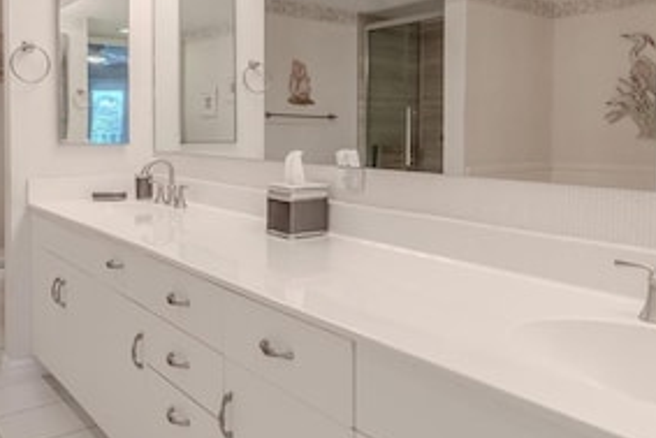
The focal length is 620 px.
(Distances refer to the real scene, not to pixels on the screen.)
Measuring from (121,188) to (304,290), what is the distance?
6.45ft

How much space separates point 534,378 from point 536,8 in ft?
3.05

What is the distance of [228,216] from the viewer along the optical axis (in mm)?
2333

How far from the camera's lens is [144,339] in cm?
175

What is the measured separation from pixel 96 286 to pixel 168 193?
691mm

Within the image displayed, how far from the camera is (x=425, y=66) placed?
166cm

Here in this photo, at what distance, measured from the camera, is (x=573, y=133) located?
1.31 m

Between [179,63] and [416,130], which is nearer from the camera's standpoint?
[416,130]

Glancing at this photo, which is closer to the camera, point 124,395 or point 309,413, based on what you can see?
point 309,413

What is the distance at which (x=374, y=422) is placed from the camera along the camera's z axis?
99cm

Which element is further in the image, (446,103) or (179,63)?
(179,63)

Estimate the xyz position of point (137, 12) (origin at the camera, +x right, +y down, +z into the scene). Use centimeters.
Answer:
(-89, -98, 286)

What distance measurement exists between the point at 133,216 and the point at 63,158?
29.0 inches

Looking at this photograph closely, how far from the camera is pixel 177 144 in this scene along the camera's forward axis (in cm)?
285

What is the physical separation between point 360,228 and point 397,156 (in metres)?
0.24

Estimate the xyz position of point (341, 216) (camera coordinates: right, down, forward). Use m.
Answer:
(0.05, -0.01, 1.88)

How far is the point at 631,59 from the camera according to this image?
1.21m

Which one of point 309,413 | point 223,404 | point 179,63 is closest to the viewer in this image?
point 309,413

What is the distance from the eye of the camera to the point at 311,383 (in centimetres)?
112

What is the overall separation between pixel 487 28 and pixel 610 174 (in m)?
0.50

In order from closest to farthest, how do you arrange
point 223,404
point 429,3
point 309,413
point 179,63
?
point 309,413
point 223,404
point 429,3
point 179,63

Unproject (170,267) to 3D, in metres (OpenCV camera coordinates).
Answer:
(-0.39, 0.11, 1.58)

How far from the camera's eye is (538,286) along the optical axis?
4.21 feet
